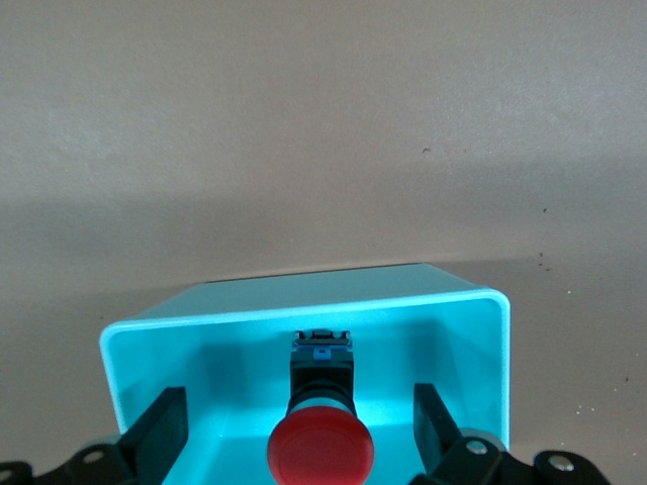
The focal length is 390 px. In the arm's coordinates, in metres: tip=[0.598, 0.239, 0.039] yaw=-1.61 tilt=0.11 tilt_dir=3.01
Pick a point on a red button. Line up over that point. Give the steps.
Red button: at (319, 445)
Spot straight below the gripper: (302, 394)
Gap right in the picture ≈ 0.008 m
Gap up in the picture ≈ 0.000 m
Picture right, in the arm's axes = (cos(yaw), sin(yaw)) = (cos(-1.61), sin(-1.61)) = (-0.039, -0.999)
Picture up, in the arm's axes = (-sin(yaw), cos(yaw)) = (0.999, -0.039)
Move = gap right × picture right + gap up × picture up = 0.008 × (-0.039, -0.999) + 0.000 × (0.999, -0.039) = (0.000, -0.008) m
Goal = tip + move = (0.598, 0.239) + (0.000, -0.008) = (0.598, 0.231) m
Distance to move = √(0.000² + (-0.008)²) = 0.008 m
Lined up before moving (within 0.02 m)? 0.008 < 0.02, so yes
